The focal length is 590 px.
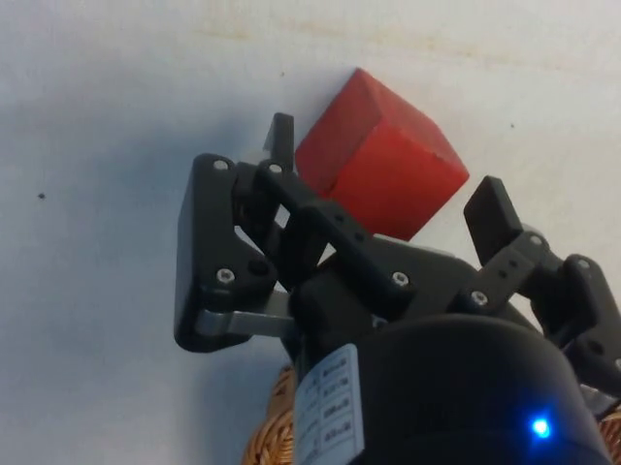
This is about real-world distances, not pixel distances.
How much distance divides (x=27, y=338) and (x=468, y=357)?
279mm

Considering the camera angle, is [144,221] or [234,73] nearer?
[234,73]

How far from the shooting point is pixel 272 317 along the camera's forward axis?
14.5 centimetres

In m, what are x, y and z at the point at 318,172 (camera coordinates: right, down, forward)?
(0.002, -0.029, 0.240)

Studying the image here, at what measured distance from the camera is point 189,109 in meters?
0.25

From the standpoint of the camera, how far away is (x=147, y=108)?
24.9 centimetres

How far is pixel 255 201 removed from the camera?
185 millimetres

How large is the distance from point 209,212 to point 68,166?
0.419 feet

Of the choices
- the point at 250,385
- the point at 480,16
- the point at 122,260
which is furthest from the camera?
the point at 250,385

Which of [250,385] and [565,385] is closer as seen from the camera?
[565,385]

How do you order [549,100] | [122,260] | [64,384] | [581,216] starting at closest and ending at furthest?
1. [549,100]
2. [122,260]
3. [581,216]
4. [64,384]

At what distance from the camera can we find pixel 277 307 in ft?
0.48

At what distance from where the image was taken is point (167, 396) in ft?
1.21

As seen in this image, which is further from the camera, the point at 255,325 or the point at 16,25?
the point at 16,25

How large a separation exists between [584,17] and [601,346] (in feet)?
0.53

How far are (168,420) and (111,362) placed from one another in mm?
65

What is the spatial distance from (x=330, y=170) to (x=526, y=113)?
0.348 feet

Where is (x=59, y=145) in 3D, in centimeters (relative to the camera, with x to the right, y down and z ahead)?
(-10.8, -4.1, 25.4)

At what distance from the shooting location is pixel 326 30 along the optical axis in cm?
23.8

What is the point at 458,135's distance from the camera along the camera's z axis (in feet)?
0.91

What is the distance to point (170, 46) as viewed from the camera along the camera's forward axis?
0.23m

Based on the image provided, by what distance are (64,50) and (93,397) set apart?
21.4 cm

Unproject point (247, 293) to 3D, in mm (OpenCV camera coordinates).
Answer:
(-16, 12, 143)
